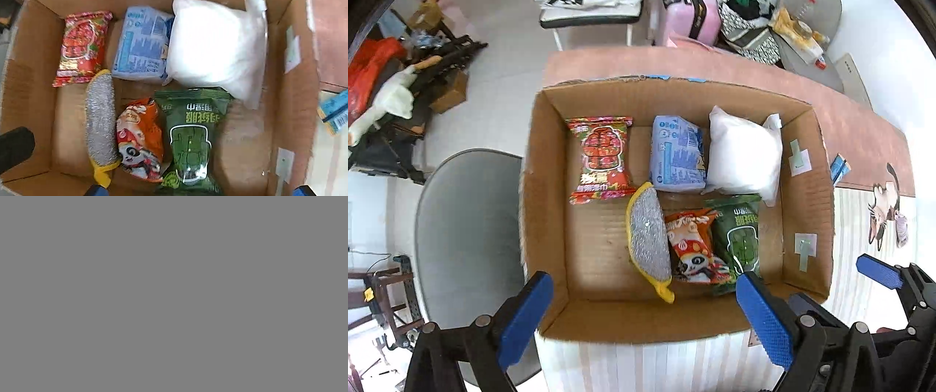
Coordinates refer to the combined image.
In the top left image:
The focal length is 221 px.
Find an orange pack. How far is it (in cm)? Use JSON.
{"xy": [140, 140], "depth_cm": 22.6}
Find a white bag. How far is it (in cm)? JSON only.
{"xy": [217, 45], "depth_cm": 20.1}
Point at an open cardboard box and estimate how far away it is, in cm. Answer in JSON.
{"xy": [294, 110], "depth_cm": 19.8}
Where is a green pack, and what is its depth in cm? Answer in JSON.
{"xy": [192, 140], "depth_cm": 22.4}
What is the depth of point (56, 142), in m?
0.286
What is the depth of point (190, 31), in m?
0.203
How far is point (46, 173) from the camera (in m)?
0.267
